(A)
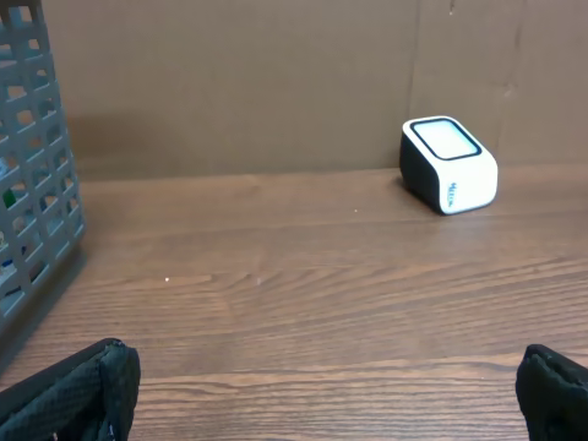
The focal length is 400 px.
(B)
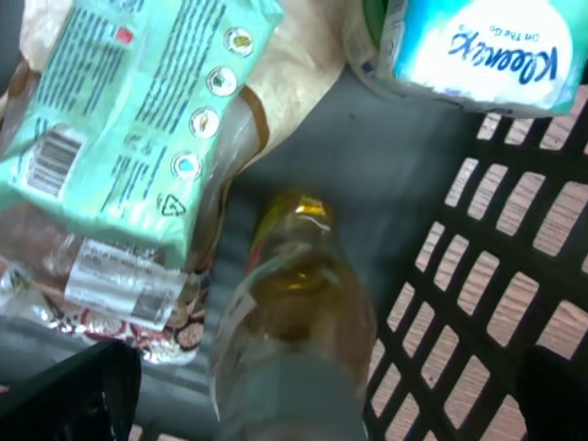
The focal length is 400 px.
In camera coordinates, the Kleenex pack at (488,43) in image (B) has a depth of ten centimetres.
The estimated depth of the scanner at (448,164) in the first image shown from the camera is forty-seven centimetres.
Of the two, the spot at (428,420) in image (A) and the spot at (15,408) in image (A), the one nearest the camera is the spot at (15,408) in image (A).
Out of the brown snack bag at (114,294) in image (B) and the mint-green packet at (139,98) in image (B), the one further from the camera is the brown snack bag.
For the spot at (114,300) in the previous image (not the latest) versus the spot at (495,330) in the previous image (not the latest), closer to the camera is the spot at (495,330) in the previous image (not the latest).
